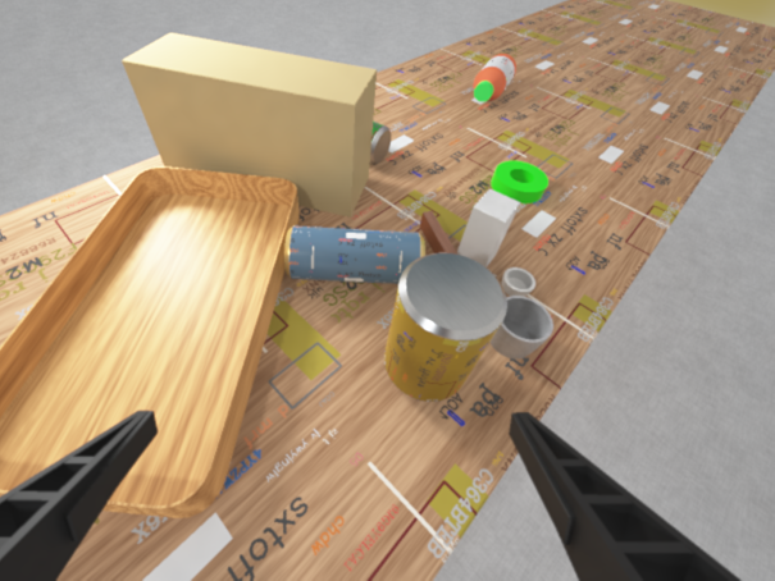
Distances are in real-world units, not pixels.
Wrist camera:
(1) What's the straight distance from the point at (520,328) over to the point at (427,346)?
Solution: 16 centimeters
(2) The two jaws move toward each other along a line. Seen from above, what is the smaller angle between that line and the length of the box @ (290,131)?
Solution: 15 deg
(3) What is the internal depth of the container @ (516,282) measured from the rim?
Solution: 1 centimeter
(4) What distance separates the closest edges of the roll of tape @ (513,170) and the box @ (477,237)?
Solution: 10 centimeters
